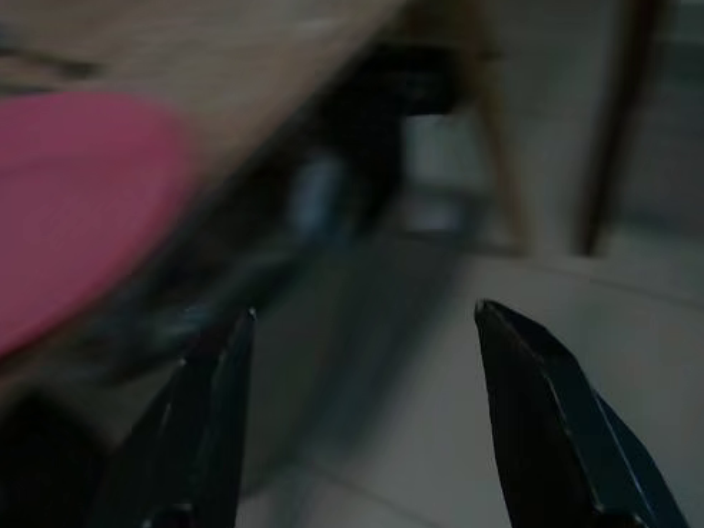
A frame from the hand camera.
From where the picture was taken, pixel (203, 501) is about seven centimetres away.
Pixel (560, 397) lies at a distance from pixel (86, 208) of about twenty-six centimetres.
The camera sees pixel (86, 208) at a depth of twenty-eight centimetres.
